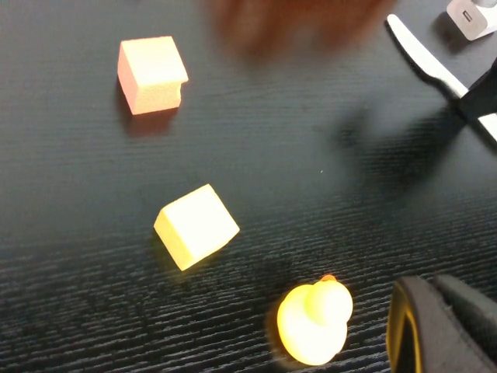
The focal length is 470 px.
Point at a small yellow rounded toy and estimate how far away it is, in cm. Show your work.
Position in the image: (314, 312)
Opposite edges: (303, 285), (331, 358)
Apparent size = sqrt((331 - 303)^2 + (358 - 285)^2) = 78 px
Physical size ≈ 5.0 cm
Distance = focal length * physical size / apparent size = 470 * 5.0 / 78 = 30.1 cm
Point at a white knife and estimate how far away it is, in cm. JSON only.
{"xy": [420, 54], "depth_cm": 48.5}
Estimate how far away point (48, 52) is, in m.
0.357
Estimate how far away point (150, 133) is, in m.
0.354
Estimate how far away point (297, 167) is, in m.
0.381
